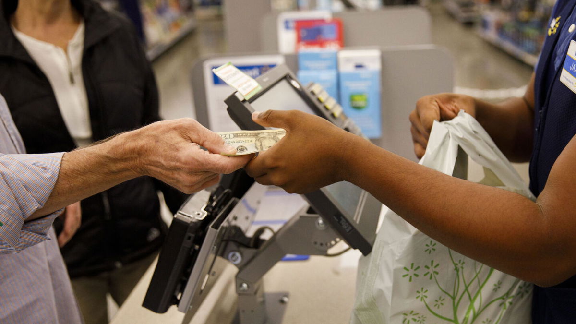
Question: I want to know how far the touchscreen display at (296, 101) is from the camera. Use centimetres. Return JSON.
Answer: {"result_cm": 137.6}

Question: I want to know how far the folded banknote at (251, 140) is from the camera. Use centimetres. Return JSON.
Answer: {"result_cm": 111.6}

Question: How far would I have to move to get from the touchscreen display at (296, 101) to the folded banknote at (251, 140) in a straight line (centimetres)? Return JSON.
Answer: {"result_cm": 28.1}

